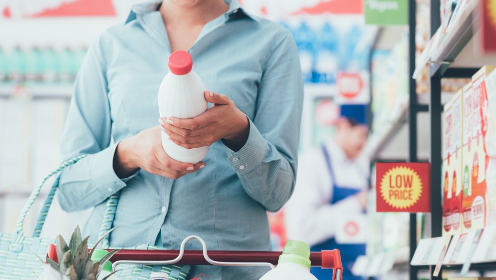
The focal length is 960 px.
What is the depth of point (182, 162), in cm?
184.6
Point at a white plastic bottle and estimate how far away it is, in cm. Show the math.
Position in the image: (182, 102)
Endpoints: (180, 50), (185, 162)
Apparent size = sqrt((185 - 180)^2 + (162 - 50)^2) = 112 px
Actual size: about 19.9 cm
Depth = focal length * actual size / apparent size = 960 * 19.9 / 112 = 170.6 cm
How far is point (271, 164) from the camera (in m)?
1.97
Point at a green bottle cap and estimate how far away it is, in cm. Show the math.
Position in the image: (296, 253)
Endpoints: (282, 250), (309, 256)
Apparent size = sqrt((309 - 282)^2 + (256 - 250)^2) = 28 px
Actual size: about 4.9 cm
Depth = focal length * actual size / apparent size = 960 * 4.9 / 28 = 168.0 cm
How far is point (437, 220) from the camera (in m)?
2.28
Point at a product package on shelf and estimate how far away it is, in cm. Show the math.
Position in the image: (474, 156)
Endpoints: (474, 76), (474, 228)
Apparent size = 228 - 76 = 152 px
Actual size: about 31.1 cm
Depth = focal length * actual size / apparent size = 960 * 31.1 / 152 = 196.4 cm
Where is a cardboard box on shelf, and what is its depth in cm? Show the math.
Position in the image: (452, 165)
Endpoints: (451, 233), (460, 89)
Apparent size = sqrt((460 - 451)^2 + (233 - 89)^2) = 144 px
Actual size: about 32.6 cm
Depth = focal length * actual size / apparent size = 960 * 32.6 / 144 = 217.3 cm
